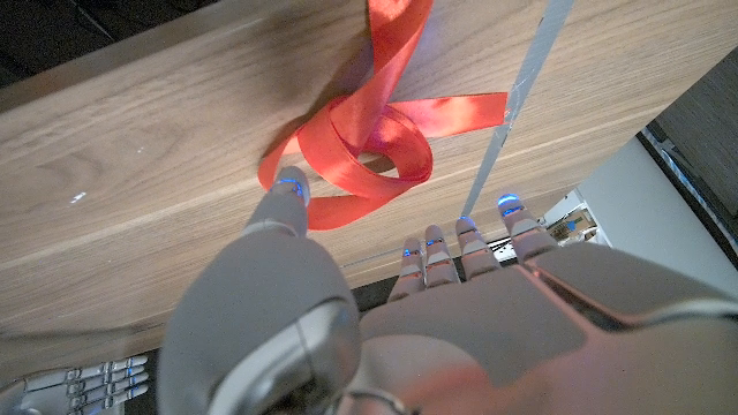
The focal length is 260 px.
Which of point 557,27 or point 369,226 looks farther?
point 369,226

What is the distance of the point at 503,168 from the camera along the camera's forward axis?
33.9 cm

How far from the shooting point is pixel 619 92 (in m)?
0.257

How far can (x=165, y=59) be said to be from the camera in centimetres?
13.4

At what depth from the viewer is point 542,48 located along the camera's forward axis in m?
0.188

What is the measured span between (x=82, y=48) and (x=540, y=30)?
128.2 cm

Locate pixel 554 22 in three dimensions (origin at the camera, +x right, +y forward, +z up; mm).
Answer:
(123, 171, 121)

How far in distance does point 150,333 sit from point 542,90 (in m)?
0.903

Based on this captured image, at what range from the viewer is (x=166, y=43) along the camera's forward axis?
0.433 feet

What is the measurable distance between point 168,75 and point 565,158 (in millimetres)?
442

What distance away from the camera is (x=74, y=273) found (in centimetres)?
30.2

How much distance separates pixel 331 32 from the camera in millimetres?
143

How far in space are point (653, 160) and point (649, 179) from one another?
114 mm

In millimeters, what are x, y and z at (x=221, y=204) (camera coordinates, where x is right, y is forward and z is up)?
(-148, 254, 14)

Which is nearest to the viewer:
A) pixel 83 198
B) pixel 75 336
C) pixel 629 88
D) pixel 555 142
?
pixel 83 198

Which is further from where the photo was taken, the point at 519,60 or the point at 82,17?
the point at 82,17

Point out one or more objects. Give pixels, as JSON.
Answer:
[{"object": "ribbon", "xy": [369, 145]}]

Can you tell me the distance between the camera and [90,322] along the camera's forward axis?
464 mm
